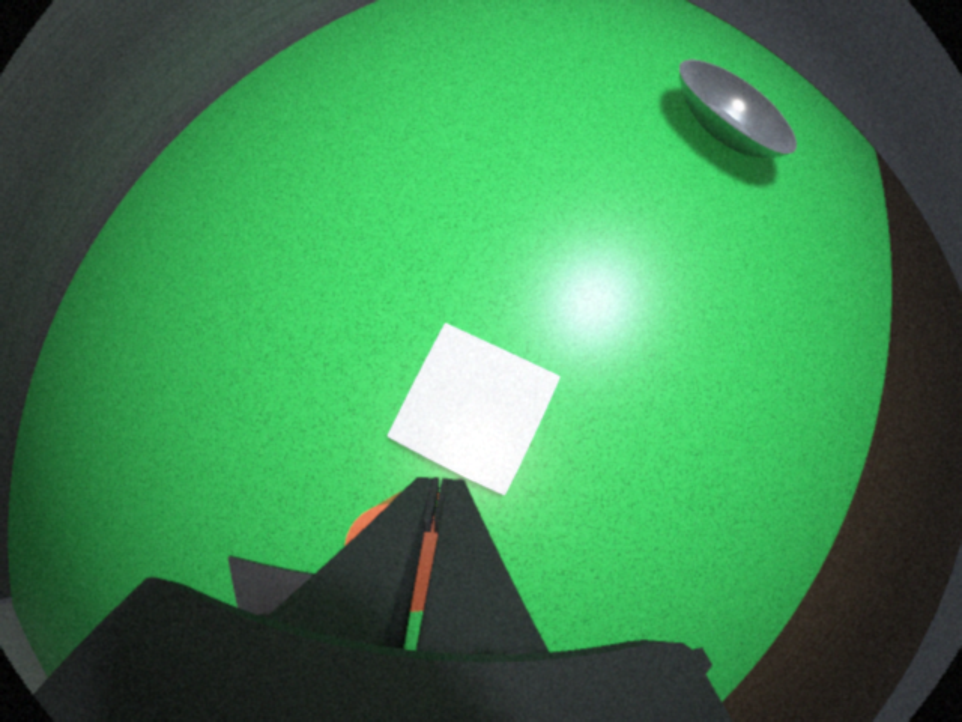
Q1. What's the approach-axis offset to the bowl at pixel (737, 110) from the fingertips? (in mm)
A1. 124

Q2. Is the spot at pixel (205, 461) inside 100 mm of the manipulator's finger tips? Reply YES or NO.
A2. NO.

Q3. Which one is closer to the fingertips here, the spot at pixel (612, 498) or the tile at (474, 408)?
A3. tile at (474, 408)

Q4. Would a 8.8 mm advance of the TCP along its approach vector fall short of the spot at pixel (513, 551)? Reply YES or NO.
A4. YES.

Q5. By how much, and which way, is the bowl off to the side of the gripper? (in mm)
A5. 262 to the right

